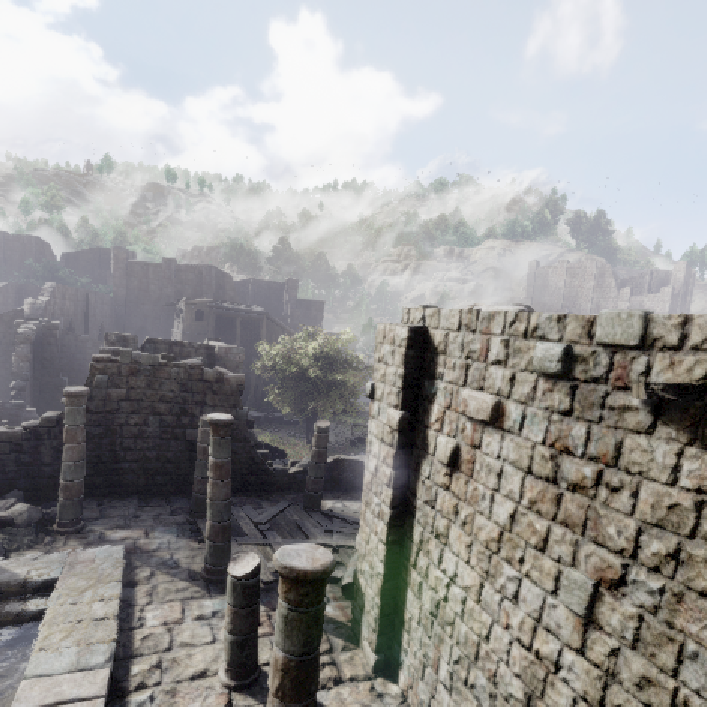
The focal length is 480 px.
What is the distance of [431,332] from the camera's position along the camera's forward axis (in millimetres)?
8140

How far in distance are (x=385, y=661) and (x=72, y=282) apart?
69.9 meters

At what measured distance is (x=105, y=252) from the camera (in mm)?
81981

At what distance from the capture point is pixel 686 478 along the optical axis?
13.5ft

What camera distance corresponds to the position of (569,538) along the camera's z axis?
5171mm

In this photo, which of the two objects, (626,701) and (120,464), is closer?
(626,701)

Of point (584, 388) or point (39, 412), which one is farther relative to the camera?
point (39, 412)

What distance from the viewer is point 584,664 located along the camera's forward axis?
4.80 meters

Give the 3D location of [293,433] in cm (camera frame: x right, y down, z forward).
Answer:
(-477, 652, 3820)

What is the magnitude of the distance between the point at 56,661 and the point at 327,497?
11.1m

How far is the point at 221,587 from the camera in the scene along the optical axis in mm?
10971

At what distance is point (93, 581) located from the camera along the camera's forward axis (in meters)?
10.1

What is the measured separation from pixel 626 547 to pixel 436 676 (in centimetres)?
437

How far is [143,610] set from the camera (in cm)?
981

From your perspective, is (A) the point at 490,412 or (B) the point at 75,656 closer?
(A) the point at 490,412

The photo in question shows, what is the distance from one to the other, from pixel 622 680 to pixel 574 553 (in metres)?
1.23

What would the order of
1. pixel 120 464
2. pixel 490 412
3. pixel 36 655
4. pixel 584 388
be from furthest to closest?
1. pixel 120 464
2. pixel 36 655
3. pixel 490 412
4. pixel 584 388

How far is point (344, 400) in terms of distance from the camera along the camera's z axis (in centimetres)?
2778

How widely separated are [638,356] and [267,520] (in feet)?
40.2

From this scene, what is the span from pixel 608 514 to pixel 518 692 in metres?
2.73

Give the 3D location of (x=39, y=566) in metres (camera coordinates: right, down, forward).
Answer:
(-7.04, 4.83, 10.66)

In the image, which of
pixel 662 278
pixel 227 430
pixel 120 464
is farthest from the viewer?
pixel 662 278

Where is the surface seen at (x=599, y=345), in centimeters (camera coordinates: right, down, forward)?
(267, -6, 515)
